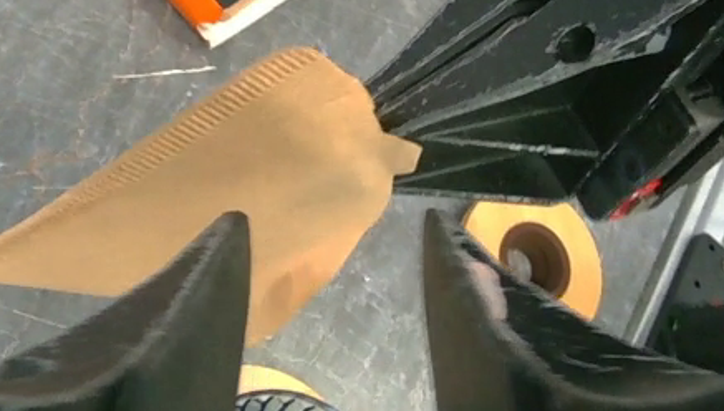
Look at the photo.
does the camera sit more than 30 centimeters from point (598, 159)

No

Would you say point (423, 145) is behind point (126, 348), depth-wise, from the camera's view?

Yes

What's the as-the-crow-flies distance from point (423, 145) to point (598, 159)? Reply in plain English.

It's about 4.6 centimeters.

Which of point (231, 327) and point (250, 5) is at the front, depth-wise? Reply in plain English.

I'd say point (231, 327).

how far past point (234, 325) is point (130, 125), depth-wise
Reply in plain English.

34.2 centimeters farther.

